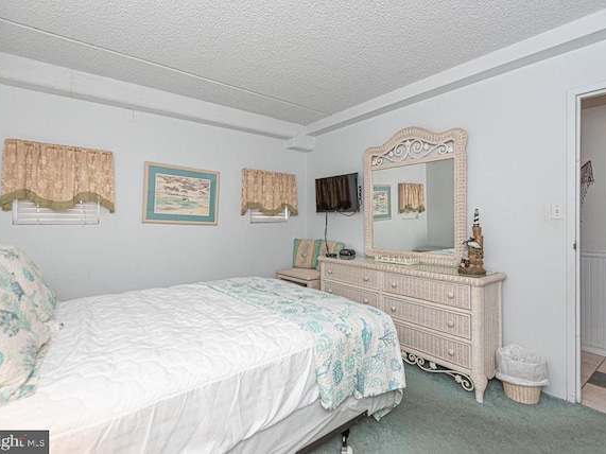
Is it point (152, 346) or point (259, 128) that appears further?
point (259, 128)

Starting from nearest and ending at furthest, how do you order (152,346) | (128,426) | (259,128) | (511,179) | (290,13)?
(128,426), (152,346), (290,13), (511,179), (259,128)

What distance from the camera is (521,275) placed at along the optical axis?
2.38 m

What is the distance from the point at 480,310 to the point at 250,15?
98.7 inches

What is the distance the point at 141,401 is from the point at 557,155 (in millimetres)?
2852

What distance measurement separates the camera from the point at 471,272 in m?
2.32

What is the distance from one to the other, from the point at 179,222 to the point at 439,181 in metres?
2.71

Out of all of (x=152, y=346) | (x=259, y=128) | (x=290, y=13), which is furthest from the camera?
(x=259, y=128)

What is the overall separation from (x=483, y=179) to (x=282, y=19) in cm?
199

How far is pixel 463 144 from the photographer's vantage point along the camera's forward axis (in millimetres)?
2678

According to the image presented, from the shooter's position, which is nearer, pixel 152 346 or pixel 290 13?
pixel 152 346

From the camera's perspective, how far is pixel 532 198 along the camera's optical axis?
233 centimetres

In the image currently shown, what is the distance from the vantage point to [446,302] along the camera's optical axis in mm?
2378

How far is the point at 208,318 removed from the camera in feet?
5.91

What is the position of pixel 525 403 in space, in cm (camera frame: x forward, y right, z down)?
(212, 155, 123)

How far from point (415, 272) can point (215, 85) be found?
2.53 meters

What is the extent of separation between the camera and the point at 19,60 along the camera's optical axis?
257cm

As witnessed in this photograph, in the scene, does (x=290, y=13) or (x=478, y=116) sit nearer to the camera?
(x=290, y=13)

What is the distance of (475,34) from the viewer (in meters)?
2.17

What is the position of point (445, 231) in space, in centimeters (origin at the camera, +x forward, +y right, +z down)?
(282, 130, 5)

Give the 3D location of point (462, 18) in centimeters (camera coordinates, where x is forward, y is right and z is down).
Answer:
(200, 104, -135)

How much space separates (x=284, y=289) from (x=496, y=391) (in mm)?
1757

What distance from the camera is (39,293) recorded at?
178cm
